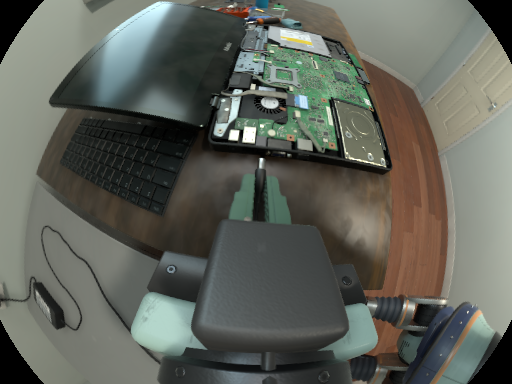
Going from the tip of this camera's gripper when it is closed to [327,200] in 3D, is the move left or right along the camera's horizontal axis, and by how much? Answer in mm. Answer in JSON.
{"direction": "right", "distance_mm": 77}

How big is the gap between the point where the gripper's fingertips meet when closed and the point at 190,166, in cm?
8.3

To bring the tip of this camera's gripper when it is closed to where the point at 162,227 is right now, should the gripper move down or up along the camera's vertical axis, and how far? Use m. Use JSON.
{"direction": "down", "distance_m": 0.048}

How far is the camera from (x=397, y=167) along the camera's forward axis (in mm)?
1086

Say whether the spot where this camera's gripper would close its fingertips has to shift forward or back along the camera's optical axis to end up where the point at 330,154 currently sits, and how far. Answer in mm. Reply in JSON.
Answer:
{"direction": "forward", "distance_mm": 27}

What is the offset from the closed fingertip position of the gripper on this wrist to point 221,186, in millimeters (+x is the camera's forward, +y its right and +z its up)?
(13, -41, -3)

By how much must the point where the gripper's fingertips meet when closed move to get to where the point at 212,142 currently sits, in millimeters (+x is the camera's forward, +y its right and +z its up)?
(7, -50, 44)

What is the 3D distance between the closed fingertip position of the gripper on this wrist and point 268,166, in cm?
3.1

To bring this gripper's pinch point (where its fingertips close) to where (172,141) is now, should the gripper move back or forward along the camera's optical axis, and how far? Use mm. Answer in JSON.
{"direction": "forward", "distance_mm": 22}

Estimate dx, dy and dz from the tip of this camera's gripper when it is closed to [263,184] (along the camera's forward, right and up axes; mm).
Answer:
(-3, 4, -2)

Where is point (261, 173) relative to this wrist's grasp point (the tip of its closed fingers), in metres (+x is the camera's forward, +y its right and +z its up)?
(-0.002, 0.002, 0.009)

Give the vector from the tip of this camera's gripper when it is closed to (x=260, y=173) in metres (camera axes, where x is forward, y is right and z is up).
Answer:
(-0.002, 0.001, 0.009)

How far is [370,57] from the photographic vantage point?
1498mm

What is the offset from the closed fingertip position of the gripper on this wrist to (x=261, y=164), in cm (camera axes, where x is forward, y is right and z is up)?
(0.3, 0.2, 1.8)

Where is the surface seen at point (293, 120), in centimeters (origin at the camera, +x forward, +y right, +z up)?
(19.3, 4.5, 8.6)

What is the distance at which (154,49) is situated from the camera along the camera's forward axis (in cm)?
15.8

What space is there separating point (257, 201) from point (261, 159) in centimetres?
4.3

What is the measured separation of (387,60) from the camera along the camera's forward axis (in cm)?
140.7
